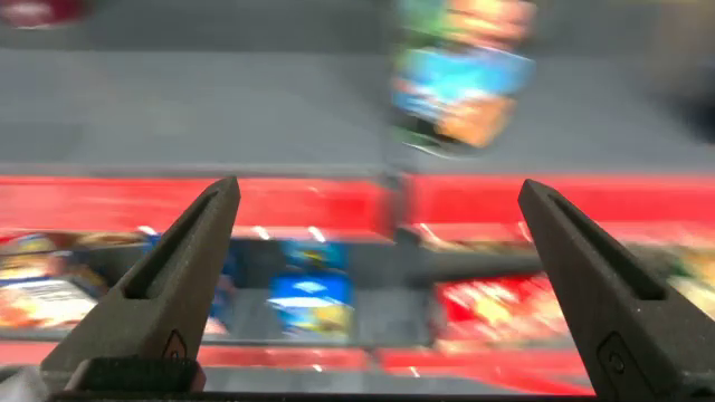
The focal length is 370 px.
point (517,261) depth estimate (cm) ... 57.8
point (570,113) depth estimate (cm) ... 25.6
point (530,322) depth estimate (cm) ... 46.8
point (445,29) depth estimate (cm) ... 18.0
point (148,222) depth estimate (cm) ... 25.2
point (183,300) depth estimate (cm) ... 8.1
